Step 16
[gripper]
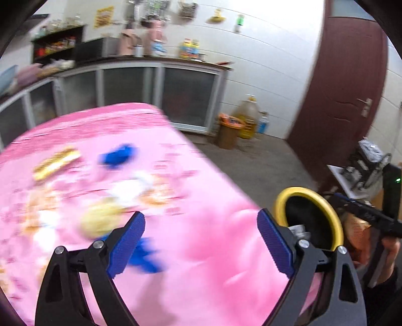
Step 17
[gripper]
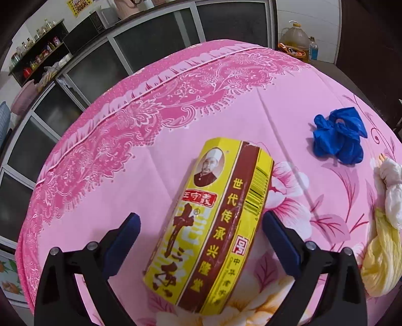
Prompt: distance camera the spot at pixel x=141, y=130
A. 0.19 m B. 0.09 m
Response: A. 0.19 m

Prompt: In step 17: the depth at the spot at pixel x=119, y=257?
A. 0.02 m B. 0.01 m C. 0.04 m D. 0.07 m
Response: D. 0.07 m

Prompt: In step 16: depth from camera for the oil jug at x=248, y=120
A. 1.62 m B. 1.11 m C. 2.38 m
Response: A. 1.62 m

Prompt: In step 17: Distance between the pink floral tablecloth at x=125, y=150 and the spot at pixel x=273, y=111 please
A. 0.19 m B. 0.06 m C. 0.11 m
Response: A. 0.19 m

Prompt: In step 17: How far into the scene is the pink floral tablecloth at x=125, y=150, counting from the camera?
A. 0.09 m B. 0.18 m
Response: B. 0.18 m

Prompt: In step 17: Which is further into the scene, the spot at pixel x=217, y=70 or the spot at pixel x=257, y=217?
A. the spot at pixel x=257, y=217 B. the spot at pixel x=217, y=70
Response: B. the spot at pixel x=217, y=70

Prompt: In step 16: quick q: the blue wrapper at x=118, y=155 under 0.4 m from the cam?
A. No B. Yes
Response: B. Yes

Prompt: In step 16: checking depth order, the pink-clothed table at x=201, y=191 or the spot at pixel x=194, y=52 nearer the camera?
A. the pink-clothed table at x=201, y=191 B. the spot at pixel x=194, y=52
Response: A. the pink-clothed table at x=201, y=191

